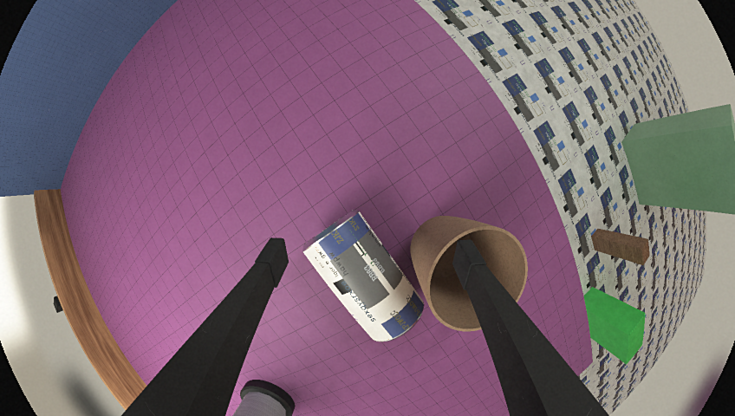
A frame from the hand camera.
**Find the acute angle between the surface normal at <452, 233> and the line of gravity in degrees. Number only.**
89

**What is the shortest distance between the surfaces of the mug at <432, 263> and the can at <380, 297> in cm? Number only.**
1.0

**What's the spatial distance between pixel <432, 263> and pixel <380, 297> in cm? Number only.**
7.0

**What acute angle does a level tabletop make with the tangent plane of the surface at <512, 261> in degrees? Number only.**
89

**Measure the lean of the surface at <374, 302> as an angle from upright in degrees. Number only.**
87

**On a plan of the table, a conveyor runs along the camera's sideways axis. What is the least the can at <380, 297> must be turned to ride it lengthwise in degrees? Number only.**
55

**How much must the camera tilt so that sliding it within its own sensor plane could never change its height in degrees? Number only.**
5

